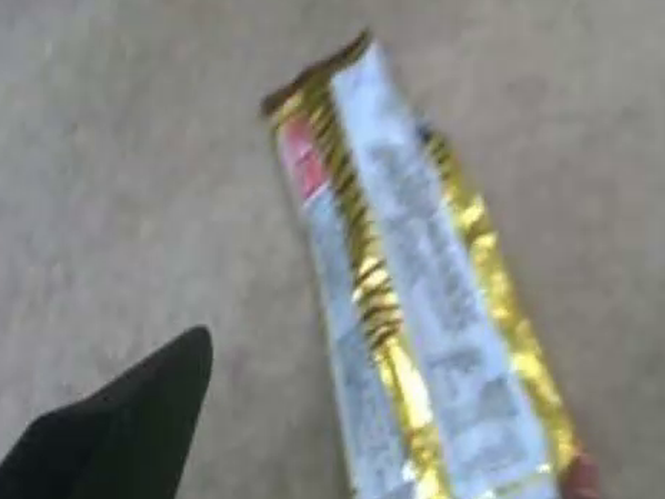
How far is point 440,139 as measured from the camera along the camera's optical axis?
0.892 feet

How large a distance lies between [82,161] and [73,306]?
0.051 meters

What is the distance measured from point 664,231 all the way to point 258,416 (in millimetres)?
151

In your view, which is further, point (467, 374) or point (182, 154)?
point (182, 154)

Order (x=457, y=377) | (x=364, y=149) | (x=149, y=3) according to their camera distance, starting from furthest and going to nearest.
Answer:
(x=149, y=3) > (x=364, y=149) > (x=457, y=377)

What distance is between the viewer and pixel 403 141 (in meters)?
0.274

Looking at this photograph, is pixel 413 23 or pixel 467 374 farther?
pixel 413 23

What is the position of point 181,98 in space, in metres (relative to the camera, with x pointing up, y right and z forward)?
(0.047, -0.061, 0.306)

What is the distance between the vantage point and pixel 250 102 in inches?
11.76

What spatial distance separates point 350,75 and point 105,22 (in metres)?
0.118

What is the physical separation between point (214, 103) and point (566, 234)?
149mm

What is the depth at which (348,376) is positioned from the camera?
239mm

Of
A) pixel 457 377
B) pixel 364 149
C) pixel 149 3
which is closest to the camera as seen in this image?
pixel 457 377

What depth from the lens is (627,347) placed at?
0.745ft

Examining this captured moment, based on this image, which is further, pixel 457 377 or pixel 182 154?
pixel 182 154

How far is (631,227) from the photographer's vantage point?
245 mm

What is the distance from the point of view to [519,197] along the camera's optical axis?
258 millimetres

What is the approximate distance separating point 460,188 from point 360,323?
0.056m

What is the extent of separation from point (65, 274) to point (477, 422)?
0.159 m

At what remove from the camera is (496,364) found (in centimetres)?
23.1

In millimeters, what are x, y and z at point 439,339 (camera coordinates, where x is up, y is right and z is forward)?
(-23, 37, 237)

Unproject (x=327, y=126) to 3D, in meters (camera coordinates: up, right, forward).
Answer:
(0.036, -0.001, 0.283)

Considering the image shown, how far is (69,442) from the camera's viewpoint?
9.8 centimetres
